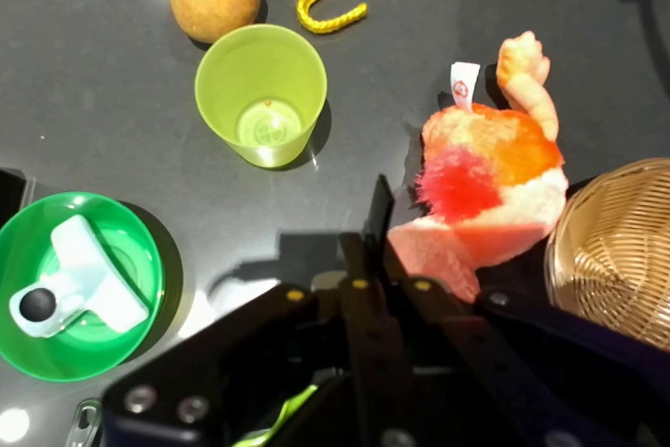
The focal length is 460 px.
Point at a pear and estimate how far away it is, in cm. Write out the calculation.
Location: (216, 10)
Opposite edges: (174, 17), (258, 17)
Apparent span = 258 − 174 = 84 px
Physical span ≈ 6.1 cm
Depth = focal length × physical span ÷ apparent span = 460 × 6.1 ÷ 84 = 33.4 cm
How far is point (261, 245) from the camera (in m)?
0.342
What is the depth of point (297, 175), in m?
0.348
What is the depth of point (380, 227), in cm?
16.1
